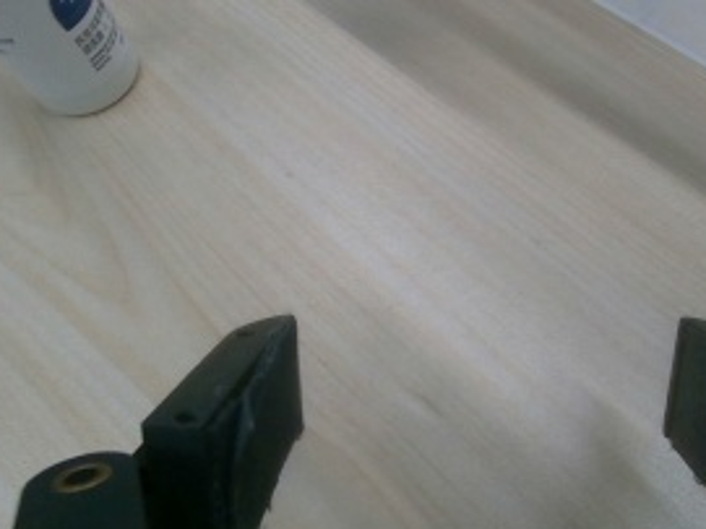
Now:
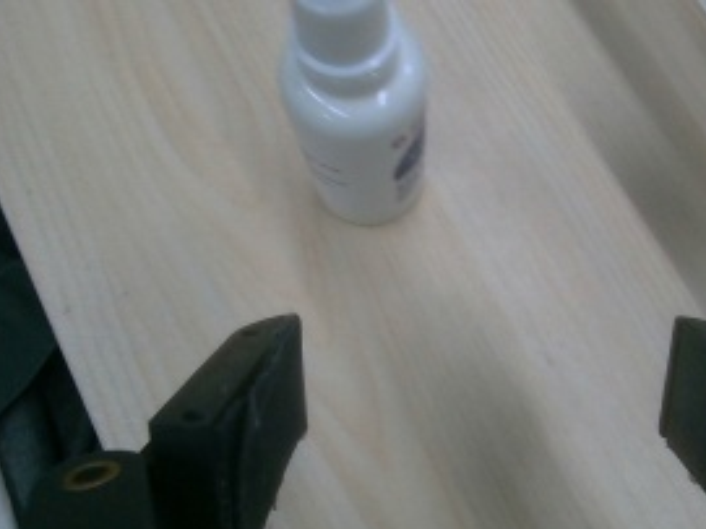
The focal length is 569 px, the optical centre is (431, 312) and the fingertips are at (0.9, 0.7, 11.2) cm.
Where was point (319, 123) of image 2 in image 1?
out of view
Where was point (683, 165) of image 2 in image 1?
out of view
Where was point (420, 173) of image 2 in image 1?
[111, 37]
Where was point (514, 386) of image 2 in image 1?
[260, 209]
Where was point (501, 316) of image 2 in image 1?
[235, 149]
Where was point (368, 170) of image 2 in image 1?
[27, 17]
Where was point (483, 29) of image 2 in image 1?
out of view
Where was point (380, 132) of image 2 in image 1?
out of view
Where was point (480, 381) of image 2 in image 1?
[223, 211]
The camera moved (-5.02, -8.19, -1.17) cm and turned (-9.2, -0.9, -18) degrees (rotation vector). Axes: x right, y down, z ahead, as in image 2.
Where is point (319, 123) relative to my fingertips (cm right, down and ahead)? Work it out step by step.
Match in image 1: out of view, so can't triangulate
Depth by eye ≈ 11.7 cm
Right of the camera = (x − centre x) × depth ÷ focal length = (319 − 431) × 11.7 ÷ 569 = -2.3 cm
Down from the camera = (y − centre y) × depth ÷ focal length = (123 − 312) × 11.7 ÷ 569 = -3.9 cm
Offset = (right, down, depth) − fingertips = (-2.3, -3.9, 11.7) − (0.9, 0.7, 11.2) = (-3.2, -4.6, 0.5) cm
If I closed now, would that point be between the fingertips? no
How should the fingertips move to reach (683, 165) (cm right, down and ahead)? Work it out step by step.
Match in image 1: out of view, so can't triangulate
Depth by eye ≈ 16.6 cm
Right of the camera = (x − centre x) × depth ÷ focal length = (683 − 431) × 16.6 ÷ 569 = 7.4 cm
Down from the camera = (y − centre y) × depth ÷ focal length = (165 − 312) × 16.6 ÷ 569 = -4.3 cm
Offset = (right, down, depth) − fingertips = (7.4, -4.3, 16.6) − (0.9, 0.7, 11.2) = (6.5, -5.0, 5.4) cm
If I closed now, would that point be between the fingertips? no
